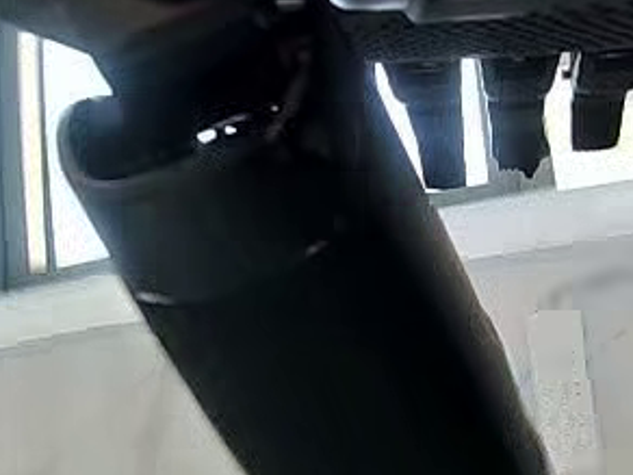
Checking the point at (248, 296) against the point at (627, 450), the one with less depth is the point at (248, 296).
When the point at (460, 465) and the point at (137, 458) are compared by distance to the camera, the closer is the point at (460, 465).
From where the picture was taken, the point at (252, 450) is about 7.0 centimetres away.
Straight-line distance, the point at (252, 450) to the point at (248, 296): 1.9 centimetres.
